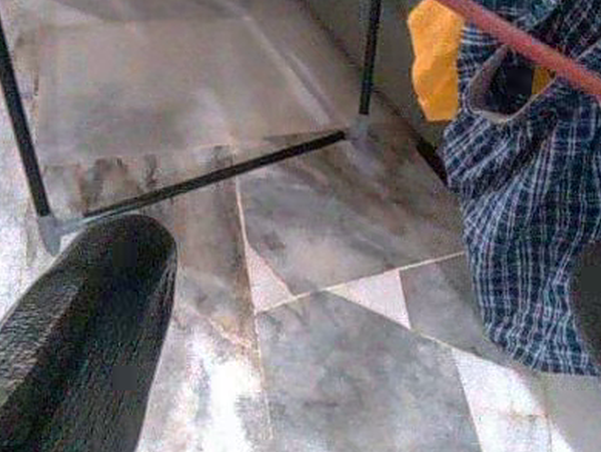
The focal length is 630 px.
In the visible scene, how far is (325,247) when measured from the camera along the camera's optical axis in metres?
0.986

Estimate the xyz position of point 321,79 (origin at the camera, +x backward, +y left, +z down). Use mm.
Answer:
(-1186, -40, -277)

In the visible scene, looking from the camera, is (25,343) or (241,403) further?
(241,403)

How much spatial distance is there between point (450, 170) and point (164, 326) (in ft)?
1.869

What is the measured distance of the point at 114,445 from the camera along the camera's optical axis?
7.8cm

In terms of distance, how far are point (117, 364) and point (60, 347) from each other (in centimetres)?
1.1

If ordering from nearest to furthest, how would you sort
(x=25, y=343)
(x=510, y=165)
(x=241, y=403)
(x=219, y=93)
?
(x=25, y=343) < (x=510, y=165) < (x=241, y=403) < (x=219, y=93)

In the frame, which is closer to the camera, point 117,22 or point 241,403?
point 241,403

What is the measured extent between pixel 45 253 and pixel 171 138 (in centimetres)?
27.2

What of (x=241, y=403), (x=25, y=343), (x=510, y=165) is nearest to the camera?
(x=25, y=343)

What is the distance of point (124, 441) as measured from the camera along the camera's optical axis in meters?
0.083

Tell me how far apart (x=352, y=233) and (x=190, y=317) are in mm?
298

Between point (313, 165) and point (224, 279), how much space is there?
0.895 feet

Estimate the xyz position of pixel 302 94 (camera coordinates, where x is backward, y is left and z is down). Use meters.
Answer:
(-1.149, -0.005, -0.239)

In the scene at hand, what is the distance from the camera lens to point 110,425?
7.6 cm

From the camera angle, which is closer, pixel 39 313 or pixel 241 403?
pixel 39 313

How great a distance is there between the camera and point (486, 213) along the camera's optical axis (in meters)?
0.613

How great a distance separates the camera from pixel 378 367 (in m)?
0.900

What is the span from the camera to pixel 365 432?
2.768ft

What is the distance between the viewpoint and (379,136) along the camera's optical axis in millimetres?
1152

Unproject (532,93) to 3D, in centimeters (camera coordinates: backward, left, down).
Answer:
(-54.2, -20.6, -11.7)

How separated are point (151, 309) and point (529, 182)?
0.514 meters

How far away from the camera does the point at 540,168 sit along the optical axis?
0.534 m
